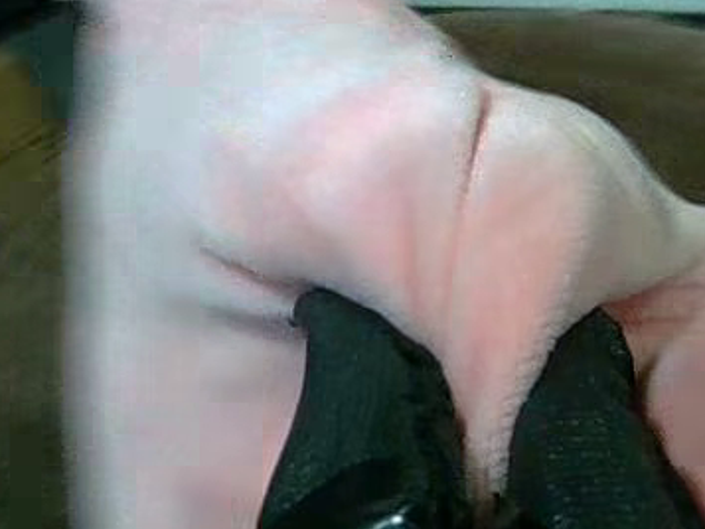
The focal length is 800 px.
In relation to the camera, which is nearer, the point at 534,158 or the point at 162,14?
the point at 534,158

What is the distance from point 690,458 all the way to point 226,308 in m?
0.06

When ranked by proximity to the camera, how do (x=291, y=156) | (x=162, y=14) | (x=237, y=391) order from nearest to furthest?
(x=291, y=156)
(x=237, y=391)
(x=162, y=14)

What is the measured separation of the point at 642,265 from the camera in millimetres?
84

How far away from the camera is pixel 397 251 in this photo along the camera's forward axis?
0.259 ft

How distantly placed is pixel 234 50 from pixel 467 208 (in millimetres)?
58

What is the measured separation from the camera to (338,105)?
0.09 metres

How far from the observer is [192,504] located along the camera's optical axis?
0.12m

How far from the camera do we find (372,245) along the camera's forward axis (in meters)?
0.08

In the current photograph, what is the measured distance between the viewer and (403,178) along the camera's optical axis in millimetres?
80

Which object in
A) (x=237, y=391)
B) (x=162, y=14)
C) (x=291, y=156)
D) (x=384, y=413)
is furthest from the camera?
(x=162, y=14)

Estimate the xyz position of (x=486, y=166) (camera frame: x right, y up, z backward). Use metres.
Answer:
(0.013, 0.010, -0.078)

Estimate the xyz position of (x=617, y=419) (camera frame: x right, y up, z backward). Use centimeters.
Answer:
(2.1, -1.2, -6.3)

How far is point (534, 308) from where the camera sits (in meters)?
0.07

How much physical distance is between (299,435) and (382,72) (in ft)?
0.15

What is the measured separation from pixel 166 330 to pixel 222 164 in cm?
3.1

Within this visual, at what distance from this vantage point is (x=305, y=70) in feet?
0.34

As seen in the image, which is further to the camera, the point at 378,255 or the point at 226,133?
the point at 226,133

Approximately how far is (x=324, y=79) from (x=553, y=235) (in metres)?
0.04

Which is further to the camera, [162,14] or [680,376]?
[162,14]

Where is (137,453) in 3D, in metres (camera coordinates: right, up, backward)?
(-0.033, -0.029, -0.126)

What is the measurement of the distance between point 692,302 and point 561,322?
27mm

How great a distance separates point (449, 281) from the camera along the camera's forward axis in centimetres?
7.6
